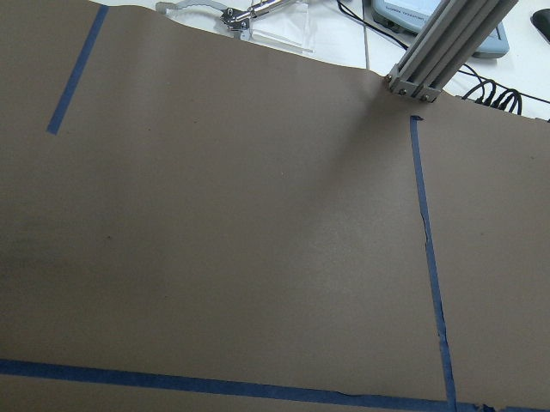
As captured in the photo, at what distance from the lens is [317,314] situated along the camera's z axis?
14.41 inches

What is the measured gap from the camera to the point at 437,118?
53.2cm

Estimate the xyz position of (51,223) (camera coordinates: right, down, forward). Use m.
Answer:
(-0.190, 0.013, 0.340)

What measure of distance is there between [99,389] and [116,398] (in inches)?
0.57

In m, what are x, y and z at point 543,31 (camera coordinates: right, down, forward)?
(0.627, -0.415, 0.927)

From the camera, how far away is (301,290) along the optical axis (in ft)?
1.222

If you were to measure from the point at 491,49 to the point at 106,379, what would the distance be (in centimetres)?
86.4

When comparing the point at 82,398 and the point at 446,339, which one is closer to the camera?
the point at 82,398

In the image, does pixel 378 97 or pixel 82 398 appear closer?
pixel 82 398

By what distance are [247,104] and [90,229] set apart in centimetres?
21.8

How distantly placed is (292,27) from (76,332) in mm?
581

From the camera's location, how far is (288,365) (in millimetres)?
338

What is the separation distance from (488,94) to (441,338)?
47.9cm

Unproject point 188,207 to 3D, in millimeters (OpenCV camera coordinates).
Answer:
(-83, -1, 380)

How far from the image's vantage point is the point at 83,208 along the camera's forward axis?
0.353 metres

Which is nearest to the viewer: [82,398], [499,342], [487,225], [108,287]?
[82,398]

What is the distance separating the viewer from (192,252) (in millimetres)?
361

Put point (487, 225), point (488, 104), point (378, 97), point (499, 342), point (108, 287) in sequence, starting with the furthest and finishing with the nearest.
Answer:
point (488, 104)
point (378, 97)
point (487, 225)
point (499, 342)
point (108, 287)

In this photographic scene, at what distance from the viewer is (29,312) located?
0.305 m

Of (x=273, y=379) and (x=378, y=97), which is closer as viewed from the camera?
(x=273, y=379)

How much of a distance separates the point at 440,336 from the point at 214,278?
226mm

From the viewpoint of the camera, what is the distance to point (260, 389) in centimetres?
32.4

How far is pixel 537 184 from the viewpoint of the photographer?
528 millimetres
